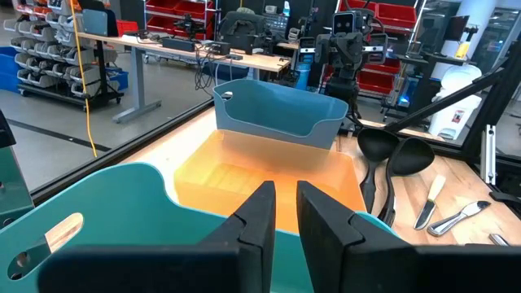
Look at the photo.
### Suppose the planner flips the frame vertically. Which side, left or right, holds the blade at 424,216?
right

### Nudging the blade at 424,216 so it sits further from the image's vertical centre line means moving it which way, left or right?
right

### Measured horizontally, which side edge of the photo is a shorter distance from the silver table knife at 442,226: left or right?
right

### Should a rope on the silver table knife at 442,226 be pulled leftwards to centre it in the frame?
yes

